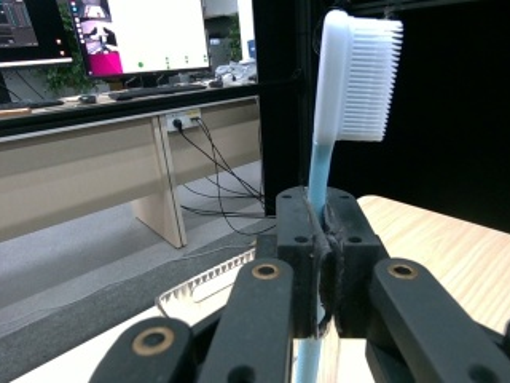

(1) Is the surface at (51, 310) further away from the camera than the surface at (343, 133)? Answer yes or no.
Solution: yes
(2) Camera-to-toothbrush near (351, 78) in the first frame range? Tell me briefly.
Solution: About 9cm.
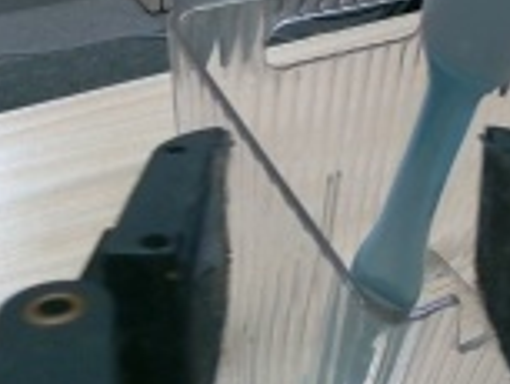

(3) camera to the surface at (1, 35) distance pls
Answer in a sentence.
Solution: It's roughly 165cm from the lens.
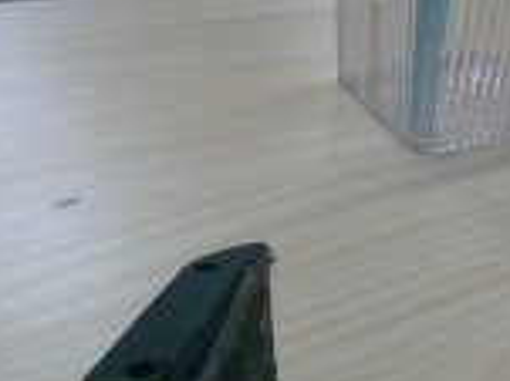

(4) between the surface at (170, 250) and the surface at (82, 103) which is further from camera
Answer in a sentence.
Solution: I'd go with the surface at (82, 103).
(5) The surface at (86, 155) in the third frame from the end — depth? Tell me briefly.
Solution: About 142cm from the camera.
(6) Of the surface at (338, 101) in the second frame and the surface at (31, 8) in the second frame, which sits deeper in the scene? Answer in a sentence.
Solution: That would be the surface at (31, 8) in the second frame.
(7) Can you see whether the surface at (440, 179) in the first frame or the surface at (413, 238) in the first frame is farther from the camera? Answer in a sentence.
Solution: I'd go with the surface at (440, 179) in the first frame.
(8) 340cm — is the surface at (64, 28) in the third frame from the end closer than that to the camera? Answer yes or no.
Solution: yes
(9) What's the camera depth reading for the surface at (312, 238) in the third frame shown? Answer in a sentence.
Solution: It's about 25cm away.
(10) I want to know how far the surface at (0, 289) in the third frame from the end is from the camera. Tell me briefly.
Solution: 169cm from the camera.
